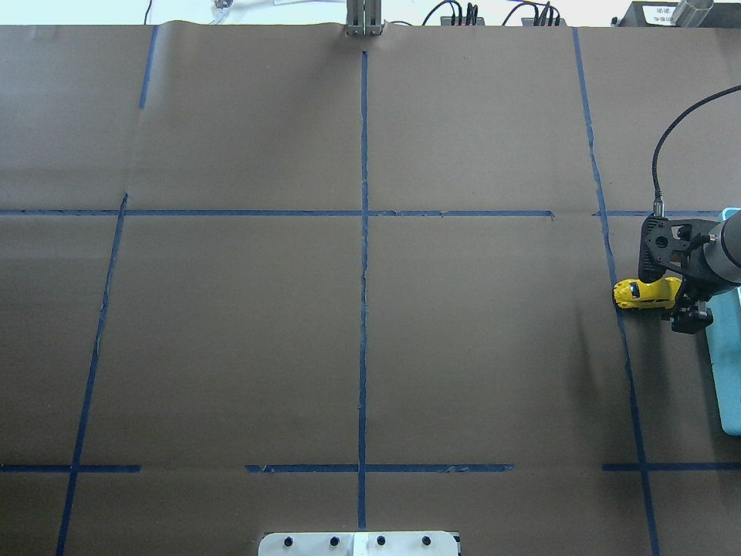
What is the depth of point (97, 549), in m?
0.714
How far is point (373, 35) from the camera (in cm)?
102.0
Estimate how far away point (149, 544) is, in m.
0.719
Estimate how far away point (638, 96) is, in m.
0.984
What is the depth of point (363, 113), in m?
0.974
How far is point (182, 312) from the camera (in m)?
0.833
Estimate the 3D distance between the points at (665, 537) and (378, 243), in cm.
58.2
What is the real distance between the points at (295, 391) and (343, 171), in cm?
38.2
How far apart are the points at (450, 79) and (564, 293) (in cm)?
44.4
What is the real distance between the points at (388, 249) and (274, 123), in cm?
32.2
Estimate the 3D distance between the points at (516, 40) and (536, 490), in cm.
80.1
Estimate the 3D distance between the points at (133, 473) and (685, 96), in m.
1.112
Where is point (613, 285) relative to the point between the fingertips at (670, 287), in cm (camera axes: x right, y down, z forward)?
-6.4, -0.3, 4.8
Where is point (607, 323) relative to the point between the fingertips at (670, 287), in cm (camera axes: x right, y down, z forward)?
-8.2, 5.6, 2.7
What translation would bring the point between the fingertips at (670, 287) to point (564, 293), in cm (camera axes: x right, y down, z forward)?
-14.0, 0.9, 5.1
